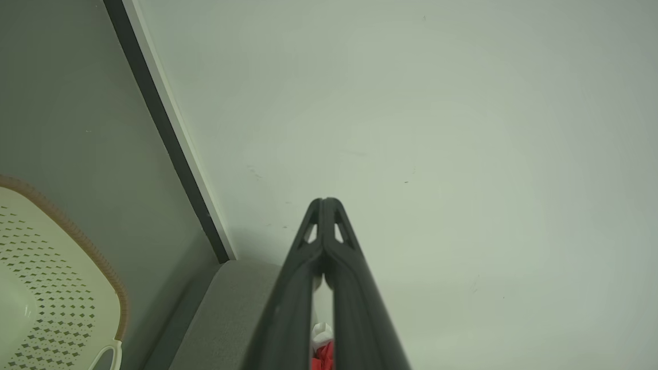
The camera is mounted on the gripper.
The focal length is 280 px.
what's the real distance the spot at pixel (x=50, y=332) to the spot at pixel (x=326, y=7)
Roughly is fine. 69 cm.
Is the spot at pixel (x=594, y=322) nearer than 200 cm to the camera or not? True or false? True.
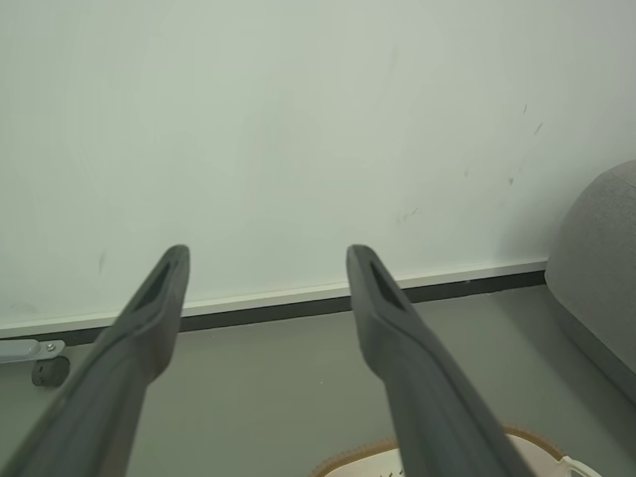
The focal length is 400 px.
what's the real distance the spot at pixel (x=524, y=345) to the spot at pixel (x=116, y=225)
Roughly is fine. 77 cm.
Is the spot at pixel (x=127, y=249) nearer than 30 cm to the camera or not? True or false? False.
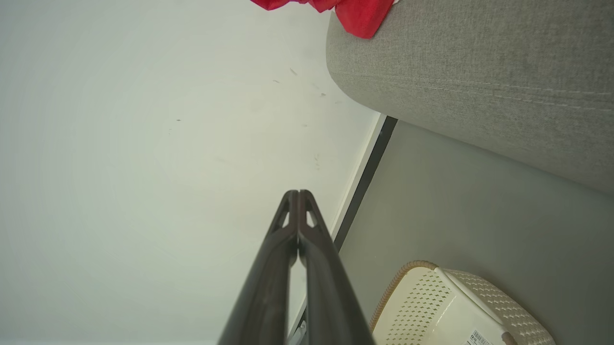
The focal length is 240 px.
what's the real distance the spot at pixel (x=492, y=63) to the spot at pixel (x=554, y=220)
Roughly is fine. 35 cm.
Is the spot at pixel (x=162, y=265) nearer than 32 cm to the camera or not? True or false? False.
